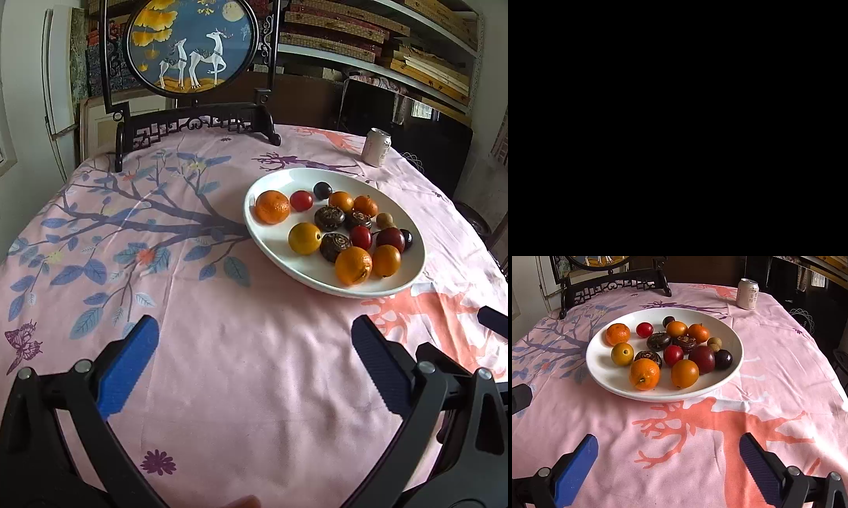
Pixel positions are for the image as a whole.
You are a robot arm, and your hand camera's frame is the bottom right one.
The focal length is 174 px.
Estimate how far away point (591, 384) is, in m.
0.252
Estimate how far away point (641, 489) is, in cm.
15.2
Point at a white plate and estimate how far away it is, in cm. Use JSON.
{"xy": [734, 337], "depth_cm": 27.8}
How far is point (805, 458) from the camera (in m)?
0.149
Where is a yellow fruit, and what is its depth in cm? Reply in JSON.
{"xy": [622, 354], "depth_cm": 24.6}
